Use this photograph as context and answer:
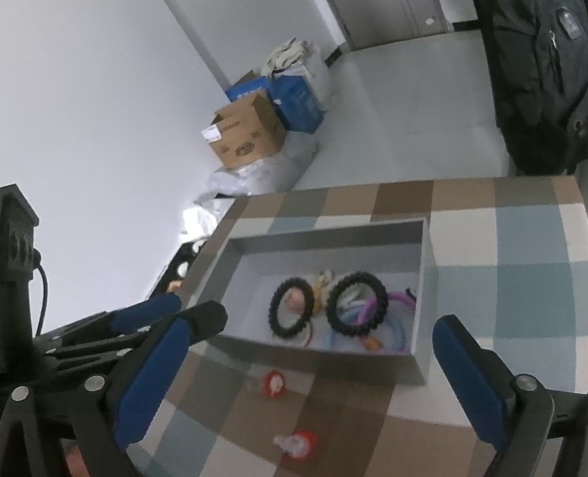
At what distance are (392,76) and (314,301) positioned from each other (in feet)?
5.594

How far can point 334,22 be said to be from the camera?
2001 millimetres

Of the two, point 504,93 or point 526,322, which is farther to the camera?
point 504,93

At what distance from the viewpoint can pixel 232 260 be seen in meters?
0.288

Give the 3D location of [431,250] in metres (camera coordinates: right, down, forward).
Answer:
(0.094, 0.009, 0.197)

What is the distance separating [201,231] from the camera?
45.73 inches

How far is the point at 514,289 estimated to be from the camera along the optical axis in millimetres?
181

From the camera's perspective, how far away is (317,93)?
1.426 m

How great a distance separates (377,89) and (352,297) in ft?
5.126

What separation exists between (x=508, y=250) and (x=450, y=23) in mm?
2329

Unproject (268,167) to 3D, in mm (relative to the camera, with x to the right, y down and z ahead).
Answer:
(-96, -266, 1140)

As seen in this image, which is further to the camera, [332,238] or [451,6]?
[451,6]

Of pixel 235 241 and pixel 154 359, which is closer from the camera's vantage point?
pixel 154 359

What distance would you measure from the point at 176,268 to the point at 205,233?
0.179 m

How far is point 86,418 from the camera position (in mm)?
51

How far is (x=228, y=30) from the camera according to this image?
4.239 feet

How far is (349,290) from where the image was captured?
242 mm

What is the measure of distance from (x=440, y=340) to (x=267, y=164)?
1115 millimetres

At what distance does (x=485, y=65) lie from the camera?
47.05 inches

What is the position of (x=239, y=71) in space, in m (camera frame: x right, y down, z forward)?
(-0.287, -0.851, 1.391)

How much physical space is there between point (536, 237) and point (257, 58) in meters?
1.672

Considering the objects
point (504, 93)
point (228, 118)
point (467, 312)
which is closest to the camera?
point (467, 312)

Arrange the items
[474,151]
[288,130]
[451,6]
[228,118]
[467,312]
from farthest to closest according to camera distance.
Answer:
[451,6] > [288,130] > [228,118] > [474,151] > [467,312]
